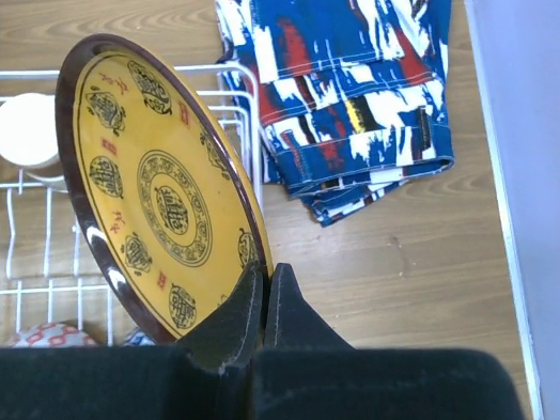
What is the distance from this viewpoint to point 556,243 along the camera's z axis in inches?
17.63

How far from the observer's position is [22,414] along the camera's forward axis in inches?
1.22

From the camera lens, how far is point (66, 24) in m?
0.490

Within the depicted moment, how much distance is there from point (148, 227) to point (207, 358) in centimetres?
14.1

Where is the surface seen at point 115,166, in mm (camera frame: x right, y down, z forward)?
(-76, -20, 197)

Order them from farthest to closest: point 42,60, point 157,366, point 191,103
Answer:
point 42,60 → point 191,103 → point 157,366

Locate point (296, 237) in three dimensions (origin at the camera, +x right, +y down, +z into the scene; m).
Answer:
(0.019, 0.031, 0.467)

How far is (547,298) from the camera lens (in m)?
0.467

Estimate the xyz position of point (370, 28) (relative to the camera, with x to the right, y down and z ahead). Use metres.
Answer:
(0.100, -0.200, 0.462)

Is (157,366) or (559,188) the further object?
(559,188)

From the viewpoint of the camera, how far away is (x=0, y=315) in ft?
1.458

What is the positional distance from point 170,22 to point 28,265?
316mm

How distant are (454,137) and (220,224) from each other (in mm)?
403

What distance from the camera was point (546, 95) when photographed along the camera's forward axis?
44.2 cm

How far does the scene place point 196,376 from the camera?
0.042 m

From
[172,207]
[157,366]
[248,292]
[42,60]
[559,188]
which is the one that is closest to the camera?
[157,366]

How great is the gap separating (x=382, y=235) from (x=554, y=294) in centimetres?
20.3

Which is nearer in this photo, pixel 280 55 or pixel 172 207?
pixel 172 207

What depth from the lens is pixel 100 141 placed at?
0.194 meters

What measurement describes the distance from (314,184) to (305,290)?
117mm

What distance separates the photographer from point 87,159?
0.651ft

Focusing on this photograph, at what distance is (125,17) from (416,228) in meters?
0.416

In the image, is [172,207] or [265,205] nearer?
[172,207]
